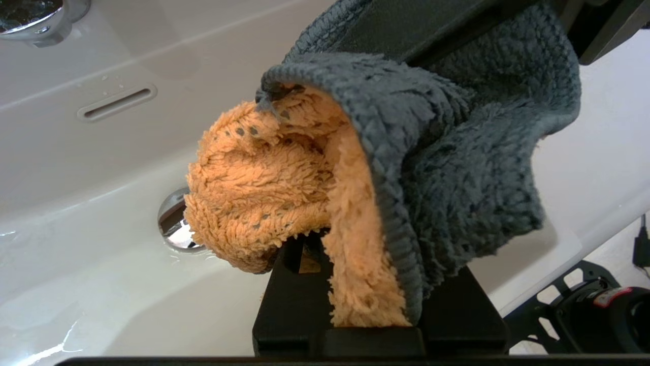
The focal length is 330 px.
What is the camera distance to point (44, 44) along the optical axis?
0.291 metres

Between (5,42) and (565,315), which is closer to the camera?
(5,42)

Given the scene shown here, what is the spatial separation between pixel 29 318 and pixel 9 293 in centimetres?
3.3

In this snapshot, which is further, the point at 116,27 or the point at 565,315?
the point at 565,315

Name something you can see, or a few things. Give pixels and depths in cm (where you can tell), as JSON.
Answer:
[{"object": "sink basin", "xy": [76, 244], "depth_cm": 33.7}, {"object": "towel", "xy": [285, 173]}]

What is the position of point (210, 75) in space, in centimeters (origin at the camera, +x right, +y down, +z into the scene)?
(-12.7, -12.3, 35.9)

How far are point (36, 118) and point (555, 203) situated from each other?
537mm

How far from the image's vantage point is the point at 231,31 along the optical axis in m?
0.339

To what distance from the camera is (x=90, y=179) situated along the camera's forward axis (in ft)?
1.144

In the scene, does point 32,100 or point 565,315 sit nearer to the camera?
point 32,100

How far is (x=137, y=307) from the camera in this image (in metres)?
0.329

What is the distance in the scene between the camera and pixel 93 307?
1.070ft

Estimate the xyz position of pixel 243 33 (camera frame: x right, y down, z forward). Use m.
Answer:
(-0.088, -0.164, 0.347)

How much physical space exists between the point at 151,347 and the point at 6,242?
0.180 m

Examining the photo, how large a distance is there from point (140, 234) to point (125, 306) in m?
0.073

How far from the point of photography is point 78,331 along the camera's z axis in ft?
1.047

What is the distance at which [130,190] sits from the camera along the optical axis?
0.358m

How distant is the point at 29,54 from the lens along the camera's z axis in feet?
0.948
